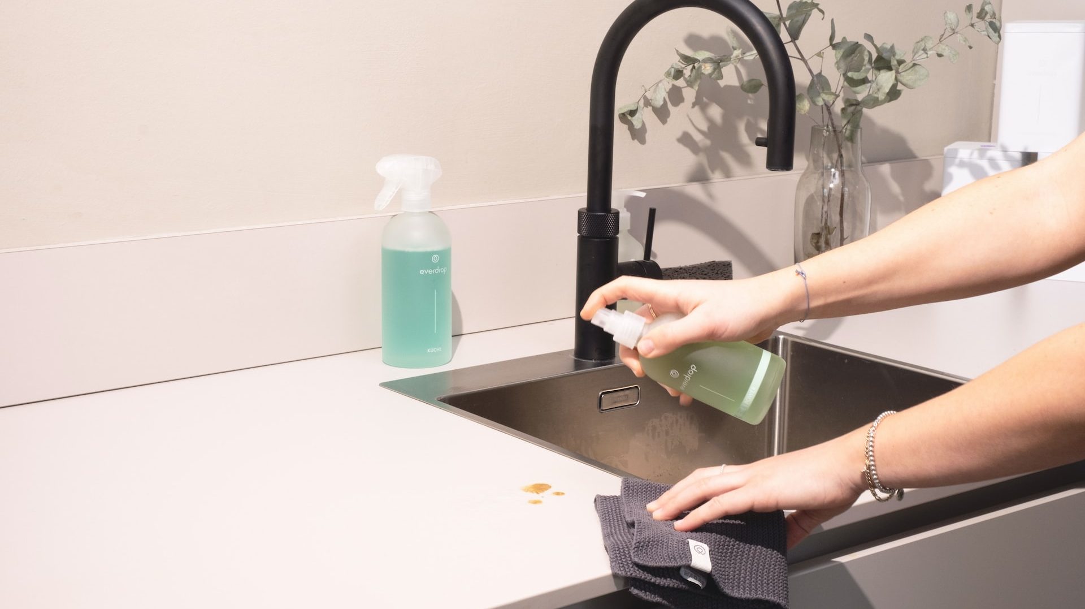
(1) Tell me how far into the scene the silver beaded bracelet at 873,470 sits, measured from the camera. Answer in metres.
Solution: The silver beaded bracelet at 873,470 sits about 1.199m away.
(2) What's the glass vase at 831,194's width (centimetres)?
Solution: Around 9.4cm across.
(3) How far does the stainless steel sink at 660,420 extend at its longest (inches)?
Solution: About 24.7in.
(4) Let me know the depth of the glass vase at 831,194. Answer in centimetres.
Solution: The camera is 191.1cm from the glass vase at 831,194.
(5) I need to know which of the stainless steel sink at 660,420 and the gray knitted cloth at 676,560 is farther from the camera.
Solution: I'd go with the stainless steel sink.
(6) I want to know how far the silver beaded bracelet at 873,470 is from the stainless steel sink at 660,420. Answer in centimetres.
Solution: About 50.2cm apart.
